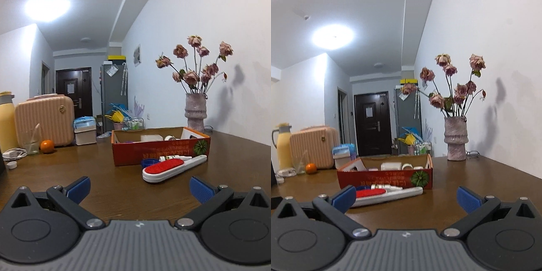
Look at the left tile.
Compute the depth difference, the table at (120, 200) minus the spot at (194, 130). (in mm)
-314 millimetres

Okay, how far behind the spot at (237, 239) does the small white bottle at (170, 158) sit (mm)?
405 millimetres

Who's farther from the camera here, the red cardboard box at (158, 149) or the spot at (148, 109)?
the spot at (148, 109)

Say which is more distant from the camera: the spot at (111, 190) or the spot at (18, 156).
the spot at (18, 156)

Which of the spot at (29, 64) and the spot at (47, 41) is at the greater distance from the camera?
the spot at (47, 41)

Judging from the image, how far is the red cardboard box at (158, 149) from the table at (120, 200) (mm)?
220 millimetres

